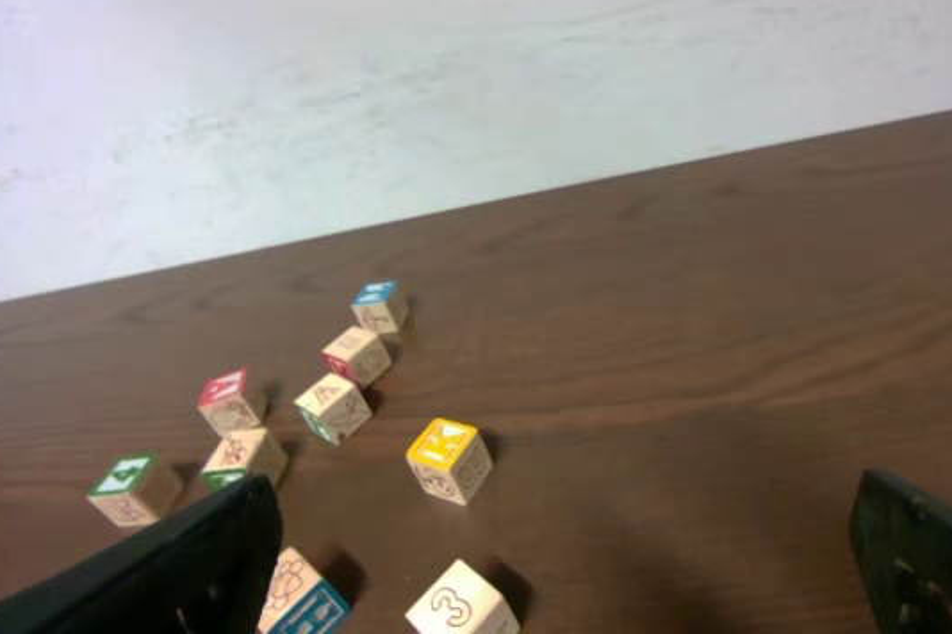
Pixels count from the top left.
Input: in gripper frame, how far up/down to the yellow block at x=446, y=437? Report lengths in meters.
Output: The up/down move of the end effector in its own frame that lines it up with the yellow block at x=446, y=437 is 0.118 meters down.
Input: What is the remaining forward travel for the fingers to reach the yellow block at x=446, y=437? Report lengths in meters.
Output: 0.180 meters ahead.
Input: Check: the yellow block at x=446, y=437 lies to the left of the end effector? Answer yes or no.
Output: yes
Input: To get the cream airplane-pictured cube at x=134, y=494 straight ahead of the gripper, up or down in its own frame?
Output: In the end effector's frame, the vertical direction toward the cream airplane-pictured cube at x=134, y=494 is down.
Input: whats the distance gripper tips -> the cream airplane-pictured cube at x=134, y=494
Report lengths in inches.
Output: About 13.8 inches from the cream airplane-pictured cube at x=134, y=494.
